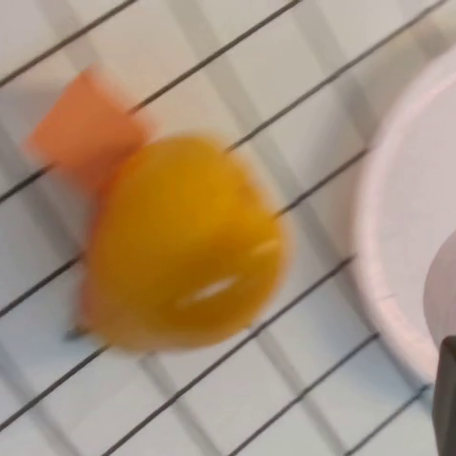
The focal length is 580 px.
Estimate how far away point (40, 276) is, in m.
0.29
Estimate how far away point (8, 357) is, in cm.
28.5
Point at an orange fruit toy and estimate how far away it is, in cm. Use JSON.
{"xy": [185, 254], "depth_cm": 21.2}
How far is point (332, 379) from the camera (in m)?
0.32
